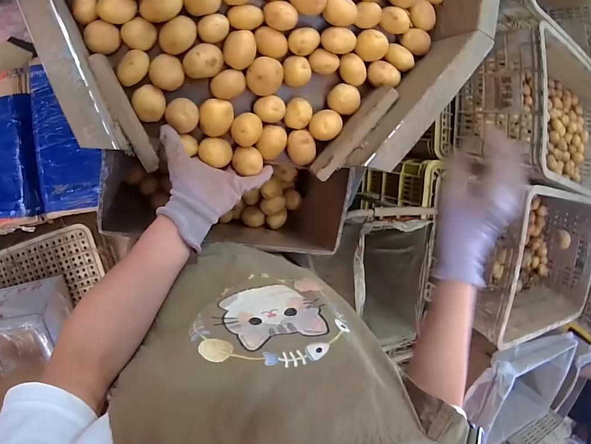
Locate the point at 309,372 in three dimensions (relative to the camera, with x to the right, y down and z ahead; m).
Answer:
(0.012, 0.106, 0.239)

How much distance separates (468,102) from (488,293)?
0.484 m

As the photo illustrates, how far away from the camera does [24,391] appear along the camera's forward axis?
0.181 meters

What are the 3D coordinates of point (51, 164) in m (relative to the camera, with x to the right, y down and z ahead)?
(-0.558, -0.155, 0.685)

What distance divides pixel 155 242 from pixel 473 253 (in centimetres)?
34.0

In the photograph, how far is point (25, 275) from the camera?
836 mm

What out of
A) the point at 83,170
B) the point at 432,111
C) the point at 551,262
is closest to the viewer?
the point at 432,111

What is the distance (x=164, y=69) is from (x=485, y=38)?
16.69 inches

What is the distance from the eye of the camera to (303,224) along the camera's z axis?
0.742m

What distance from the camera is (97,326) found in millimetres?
283

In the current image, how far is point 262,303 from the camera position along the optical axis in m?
0.316

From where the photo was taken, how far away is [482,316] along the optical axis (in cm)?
71.7

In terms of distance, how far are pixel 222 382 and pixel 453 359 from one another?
270 millimetres

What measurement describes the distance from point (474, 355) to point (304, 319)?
2.371ft

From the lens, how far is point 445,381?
353 mm

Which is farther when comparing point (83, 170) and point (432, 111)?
point (83, 170)

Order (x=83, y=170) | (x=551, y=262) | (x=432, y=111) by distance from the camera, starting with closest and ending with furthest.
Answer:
(x=432, y=111), (x=83, y=170), (x=551, y=262)

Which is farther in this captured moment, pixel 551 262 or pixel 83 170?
pixel 551 262

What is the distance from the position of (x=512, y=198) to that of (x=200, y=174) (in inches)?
14.06

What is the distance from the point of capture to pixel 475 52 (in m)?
0.403

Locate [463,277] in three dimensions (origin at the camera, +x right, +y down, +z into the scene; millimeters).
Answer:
(187, 54, 360)

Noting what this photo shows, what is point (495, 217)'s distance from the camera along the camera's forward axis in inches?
13.43
